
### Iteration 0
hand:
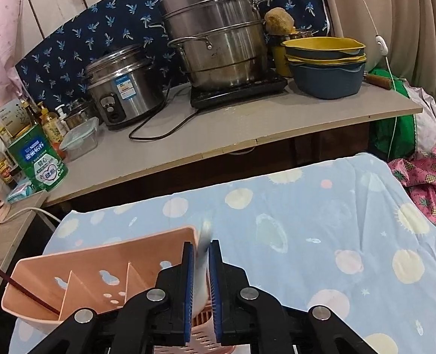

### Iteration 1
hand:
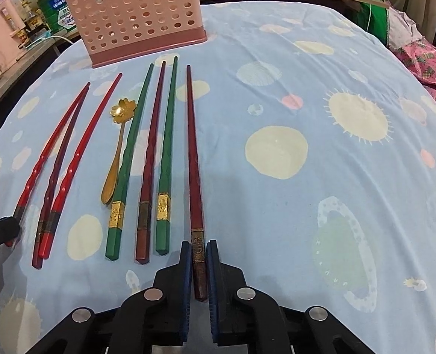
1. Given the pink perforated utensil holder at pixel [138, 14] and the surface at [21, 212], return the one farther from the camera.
The pink perforated utensil holder at pixel [138, 14].
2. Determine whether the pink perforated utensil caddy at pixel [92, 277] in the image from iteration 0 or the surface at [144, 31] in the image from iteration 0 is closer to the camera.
The pink perforated utensil caddy at pixel [92, 277] in the image from iteration 0.
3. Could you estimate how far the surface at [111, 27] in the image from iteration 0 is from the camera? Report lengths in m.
0.747 metres.
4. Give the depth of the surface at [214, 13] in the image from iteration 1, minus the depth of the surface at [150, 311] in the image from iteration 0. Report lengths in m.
0.322 metres.
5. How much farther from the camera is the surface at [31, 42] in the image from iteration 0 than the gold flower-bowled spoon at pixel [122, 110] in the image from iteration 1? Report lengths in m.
0.550 metres.
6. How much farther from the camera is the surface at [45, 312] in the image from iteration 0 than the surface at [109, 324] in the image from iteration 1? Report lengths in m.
0.099 metres.
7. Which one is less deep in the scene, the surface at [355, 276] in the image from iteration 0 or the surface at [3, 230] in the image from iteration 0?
The surface at [355, 276] in the image from iteration 0.
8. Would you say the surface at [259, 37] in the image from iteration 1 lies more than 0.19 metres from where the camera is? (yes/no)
Yes.
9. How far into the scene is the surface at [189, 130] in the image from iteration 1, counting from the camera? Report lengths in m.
0.183 metres.
